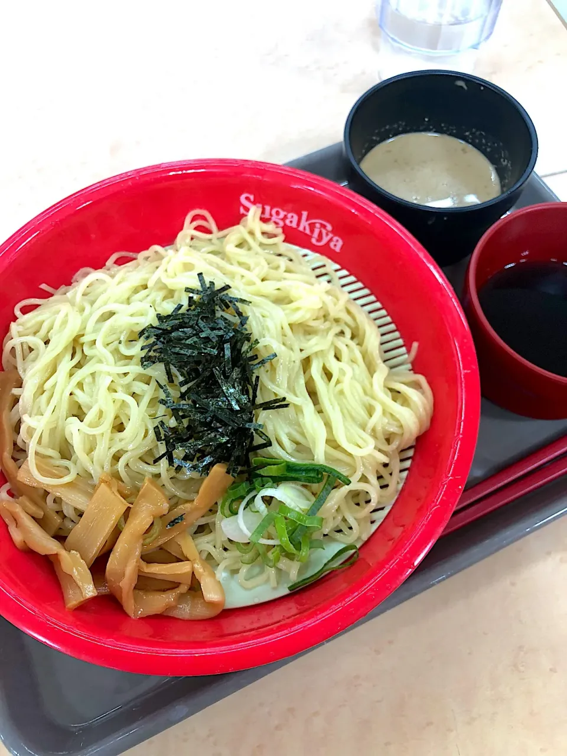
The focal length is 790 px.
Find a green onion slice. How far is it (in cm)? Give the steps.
Pixel: (329, 566)
Edges: (288, 590), (358, 548)
Size in pixels = sqrt((358 - 288)^2 + (590 - 548)^2) = 82 px
True size: about 3.5 cm
Distance from the camera = focal length * true size / size in pixels = 790 * 3.5 / 82 = 33.7 cm
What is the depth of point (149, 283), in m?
0.394
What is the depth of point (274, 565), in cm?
34.7
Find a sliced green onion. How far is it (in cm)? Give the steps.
Pixel: (299, 470)
Edges: (251, 463), (349, 478)
Size in pixels = sqrt((349 - 251)^2 + (478 - 463)^2) = 99 px
True size: about 4.4 cm
Distance from the camera = focal length * true size / size in pixels = 790 * 4.4 / 99 = 35.1 cm
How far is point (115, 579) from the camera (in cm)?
33.0
